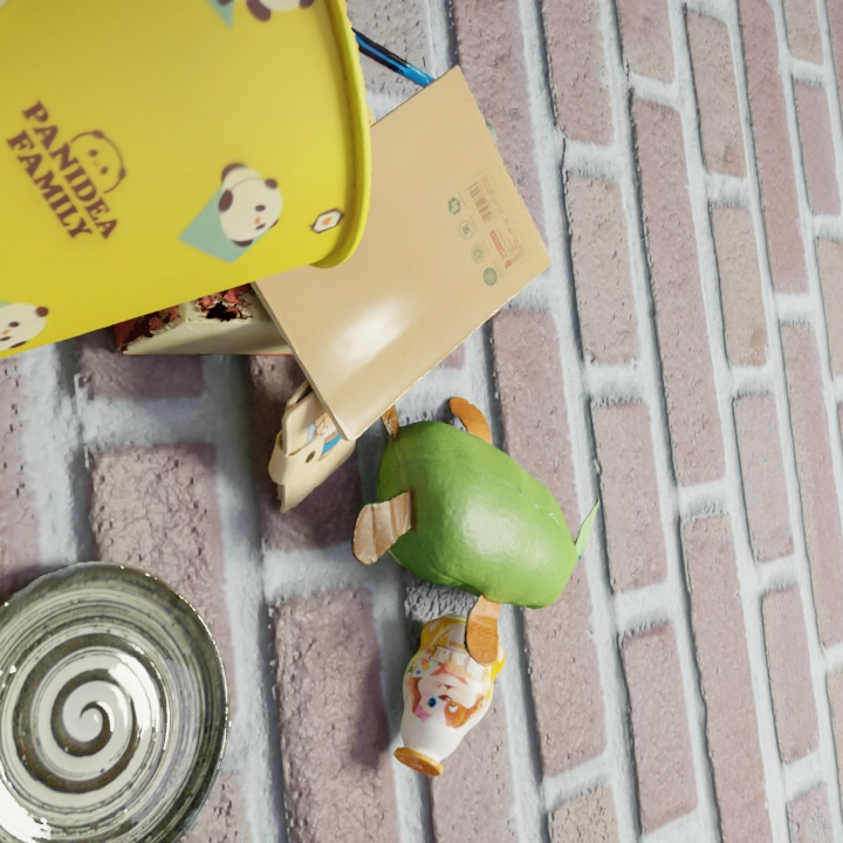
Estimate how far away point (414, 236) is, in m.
0.66
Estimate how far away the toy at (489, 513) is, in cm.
76.9
